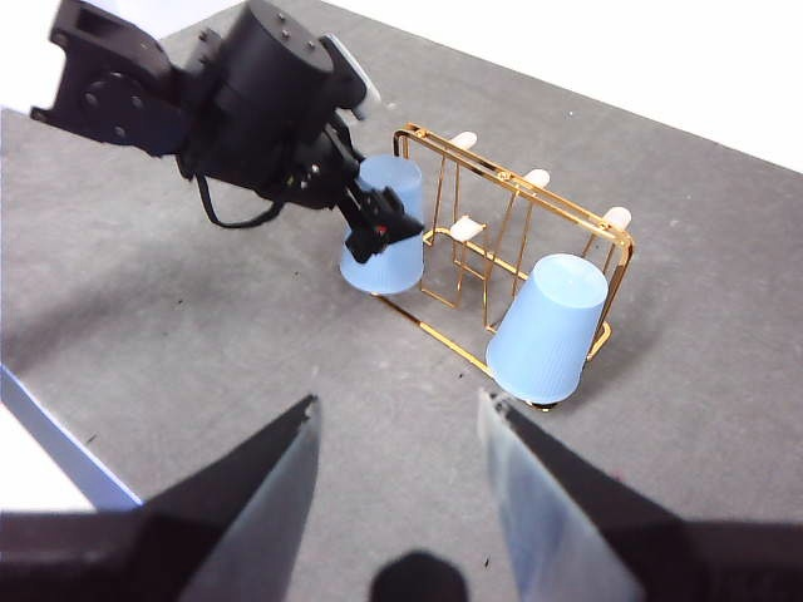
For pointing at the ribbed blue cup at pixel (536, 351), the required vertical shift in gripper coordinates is down.
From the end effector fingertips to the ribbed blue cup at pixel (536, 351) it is 0.319 metres.
